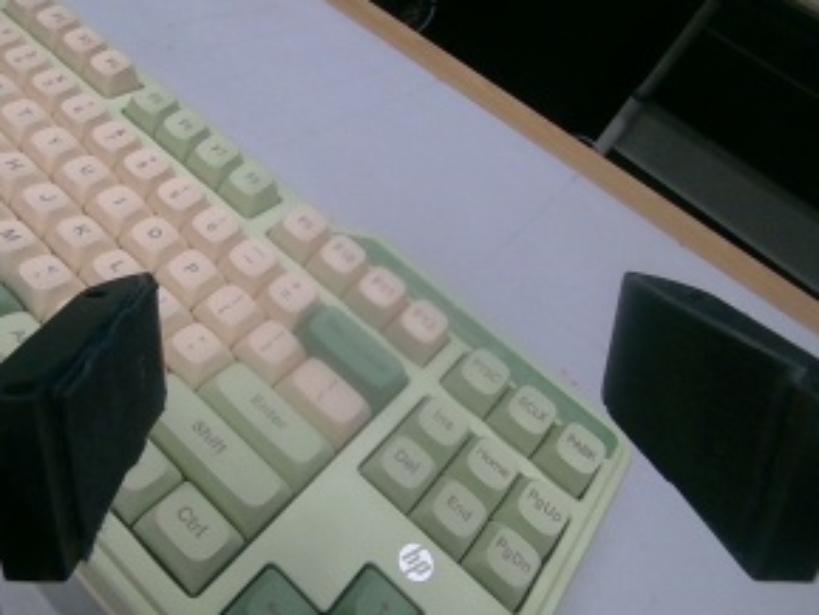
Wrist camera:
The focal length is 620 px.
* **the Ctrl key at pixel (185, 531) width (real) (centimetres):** 2.1
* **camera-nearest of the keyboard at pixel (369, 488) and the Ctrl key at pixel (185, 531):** Ctrl key
